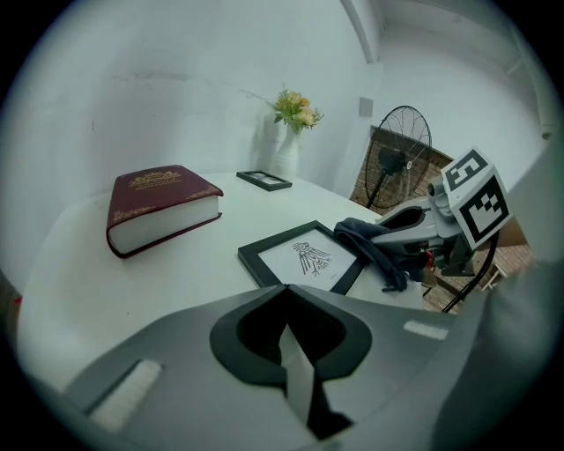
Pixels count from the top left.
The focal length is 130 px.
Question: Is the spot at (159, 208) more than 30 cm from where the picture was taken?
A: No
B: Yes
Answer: A

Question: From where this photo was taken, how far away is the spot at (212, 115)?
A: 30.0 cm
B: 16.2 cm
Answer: A

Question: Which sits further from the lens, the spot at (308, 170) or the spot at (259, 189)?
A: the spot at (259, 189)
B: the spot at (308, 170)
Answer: B

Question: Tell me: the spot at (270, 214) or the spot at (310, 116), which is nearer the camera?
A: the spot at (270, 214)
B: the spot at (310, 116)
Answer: A

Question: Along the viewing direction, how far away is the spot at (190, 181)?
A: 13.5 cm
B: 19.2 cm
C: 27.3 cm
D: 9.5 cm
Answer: B

